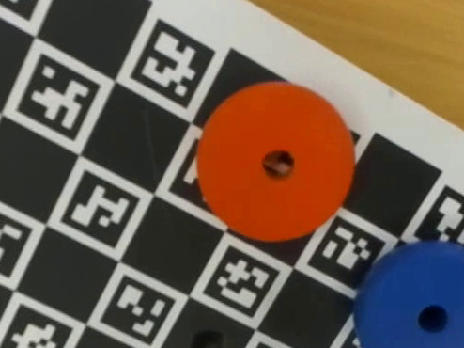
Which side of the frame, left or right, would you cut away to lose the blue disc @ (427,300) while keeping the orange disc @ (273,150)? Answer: right
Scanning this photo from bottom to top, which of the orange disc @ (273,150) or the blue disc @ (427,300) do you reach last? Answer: the orange disc
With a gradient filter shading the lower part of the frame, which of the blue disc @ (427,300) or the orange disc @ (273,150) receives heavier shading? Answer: the blue disc
